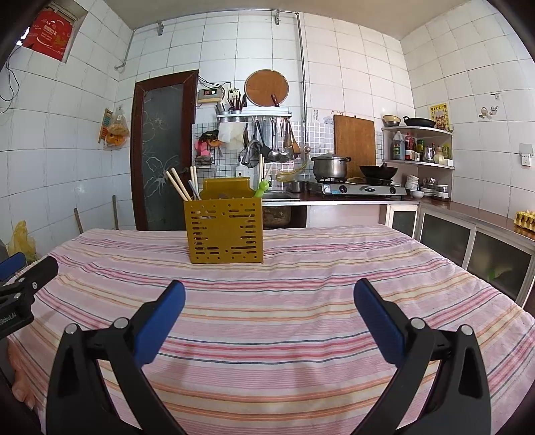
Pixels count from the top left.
more distant of the long pale chopstick at <184, 191> / the gas stove	gas stove
straight-line distance the long pale chopstick at <184, 191> to the pot at <329, 165> (centimeters)	114
the pot at <329, 165> width (centimeters)	23
